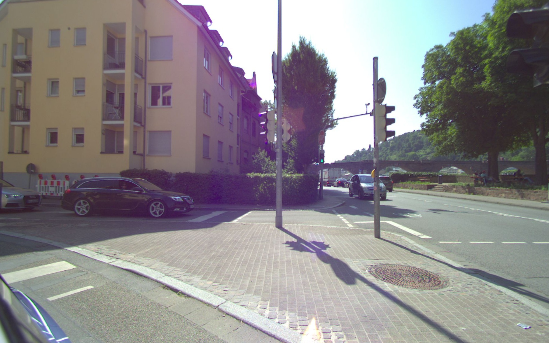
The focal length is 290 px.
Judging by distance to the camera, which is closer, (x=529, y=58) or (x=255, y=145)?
(x=529, y=58)

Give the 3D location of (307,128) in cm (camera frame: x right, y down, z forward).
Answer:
(222, -277, 1941)

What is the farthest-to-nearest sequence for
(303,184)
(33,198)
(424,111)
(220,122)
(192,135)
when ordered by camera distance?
1. (424,111)
2. (220,122)
3. (192,135)
4. (303,184)
5. (33,198)

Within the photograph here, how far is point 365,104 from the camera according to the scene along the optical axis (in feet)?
55.5

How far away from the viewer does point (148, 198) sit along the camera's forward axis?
10.3 meters

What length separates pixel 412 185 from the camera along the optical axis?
116ft

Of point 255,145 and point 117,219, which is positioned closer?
point 117,219

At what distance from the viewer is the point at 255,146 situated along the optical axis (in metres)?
33.8

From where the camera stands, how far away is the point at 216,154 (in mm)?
20996

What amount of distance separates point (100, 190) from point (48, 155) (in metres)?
8.89

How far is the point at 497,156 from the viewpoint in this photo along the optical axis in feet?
95.0

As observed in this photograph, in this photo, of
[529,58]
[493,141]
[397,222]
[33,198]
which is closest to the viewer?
[529,58]

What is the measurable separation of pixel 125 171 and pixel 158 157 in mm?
2027

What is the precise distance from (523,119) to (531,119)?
10.6ft

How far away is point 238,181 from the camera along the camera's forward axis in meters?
15.0

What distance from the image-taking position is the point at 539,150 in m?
24.0

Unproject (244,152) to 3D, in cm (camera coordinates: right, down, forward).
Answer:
(-314, -193, 3016)

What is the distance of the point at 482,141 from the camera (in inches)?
1108

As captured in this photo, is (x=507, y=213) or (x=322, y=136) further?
(x=322, y=136)

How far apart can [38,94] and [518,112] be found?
33442 mm

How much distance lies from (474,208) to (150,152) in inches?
674

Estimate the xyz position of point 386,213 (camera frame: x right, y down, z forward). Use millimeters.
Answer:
(4608, 1668, 12092)

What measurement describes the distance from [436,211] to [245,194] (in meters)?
8.89
